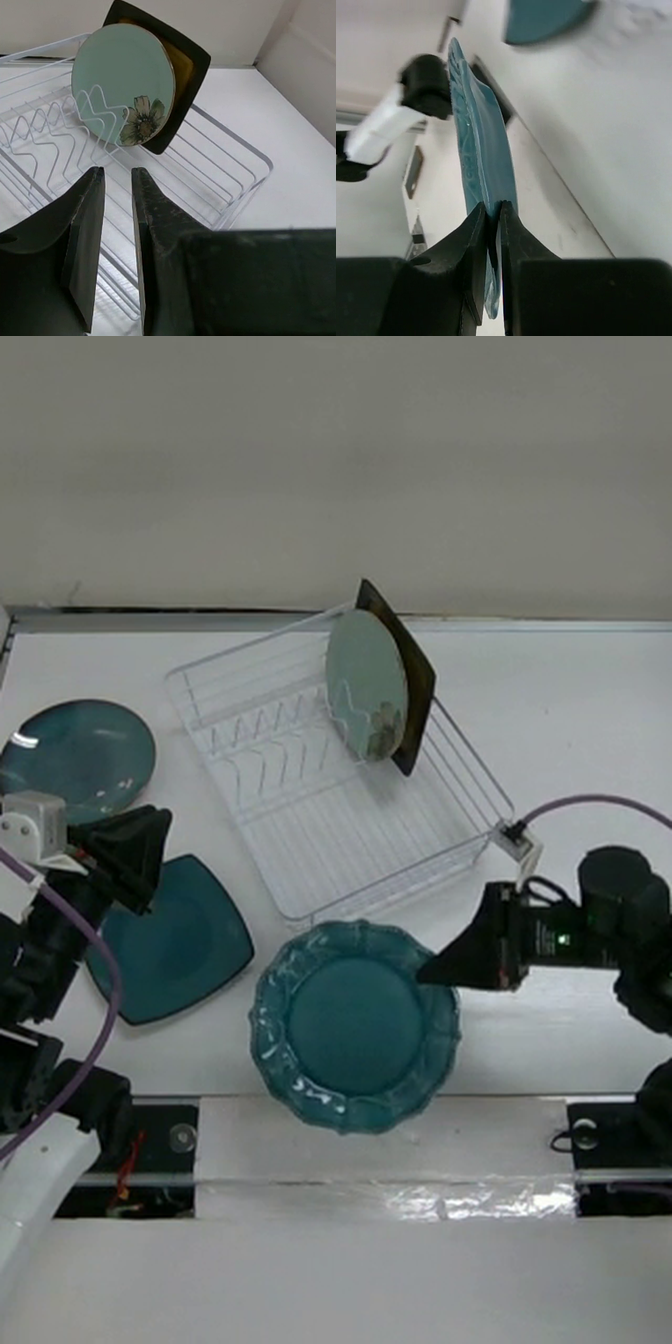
* **the rack @ column 44, row 140 lateral position vs fingertips (cm; positive means left):** 14
* **the rectangular plate @ column 188, row 64 approach depth from fingertips (cm):** 30
* **required lateral move for the rectangular plate @ column 188, row 64:** right
